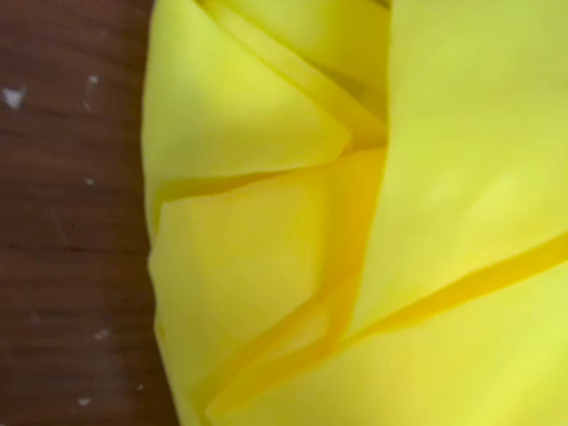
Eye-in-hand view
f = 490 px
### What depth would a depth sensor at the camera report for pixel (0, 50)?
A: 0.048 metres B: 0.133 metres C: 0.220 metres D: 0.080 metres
D: 0.080 metres

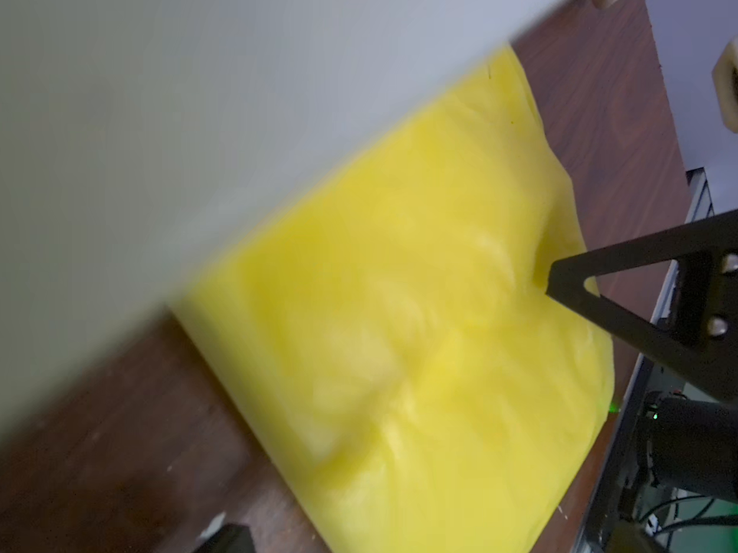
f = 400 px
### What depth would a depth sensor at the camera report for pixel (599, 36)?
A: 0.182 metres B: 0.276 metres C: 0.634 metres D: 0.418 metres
B: 0.276 metres

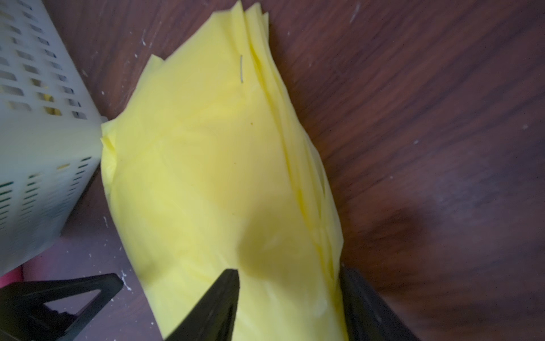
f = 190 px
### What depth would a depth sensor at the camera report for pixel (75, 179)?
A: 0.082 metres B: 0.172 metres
B: 0.172 metres

